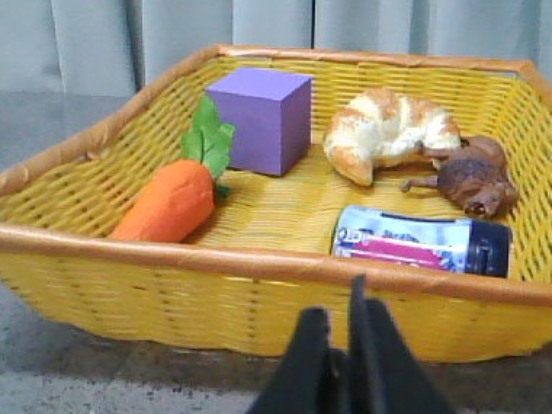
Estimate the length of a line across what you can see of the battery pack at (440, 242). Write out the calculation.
True size ≈ 7.7 cm
Opposite edges: (335, 229), (509, 251)
Size in pixels = √((509 - 335)² + (251 - 229)²) = 175 px
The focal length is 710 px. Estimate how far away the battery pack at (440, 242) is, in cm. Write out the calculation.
Depth = focal length × true size / size in pixels = 710 × 7.7 / 175 = 31.2 cm
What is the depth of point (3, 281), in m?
0.295
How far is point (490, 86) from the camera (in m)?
0.601
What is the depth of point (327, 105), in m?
0.616
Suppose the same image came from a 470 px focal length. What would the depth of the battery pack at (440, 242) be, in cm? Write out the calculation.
Depth = focal length × true size / size in pixels = 470 × 7.7 / 175 = 20.7 cm
